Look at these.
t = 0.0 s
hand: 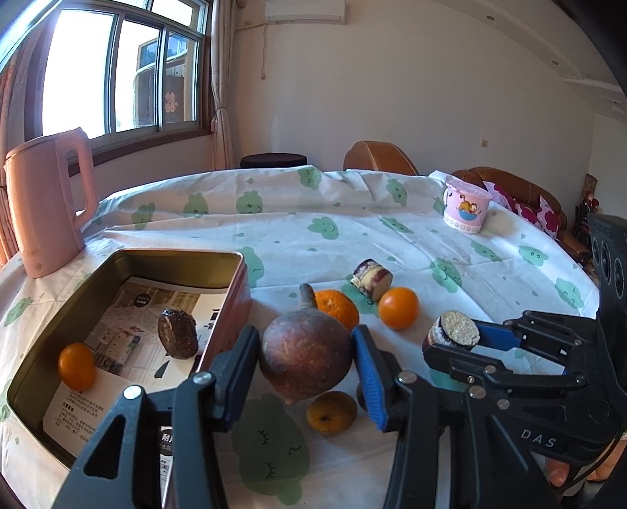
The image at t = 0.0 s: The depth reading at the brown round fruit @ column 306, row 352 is 0.093 m.
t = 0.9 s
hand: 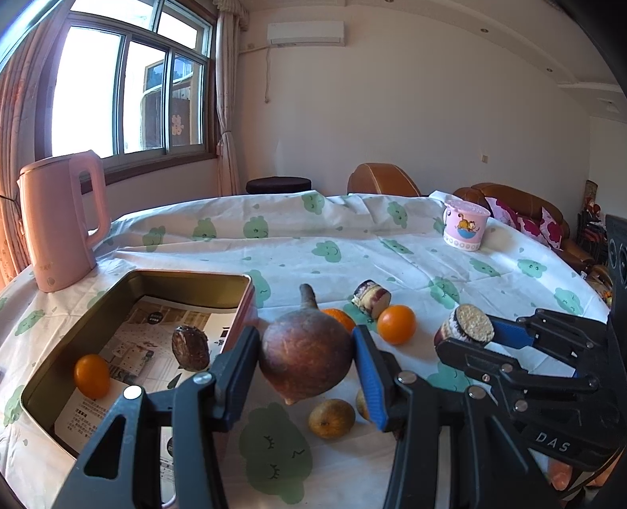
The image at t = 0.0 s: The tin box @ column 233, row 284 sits 0.163 m from the camera.
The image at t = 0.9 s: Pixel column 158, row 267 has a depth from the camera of 0.304 m.
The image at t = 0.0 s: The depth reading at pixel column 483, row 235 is 0.406 m.
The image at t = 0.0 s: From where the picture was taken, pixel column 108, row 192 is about 0.933 m away.
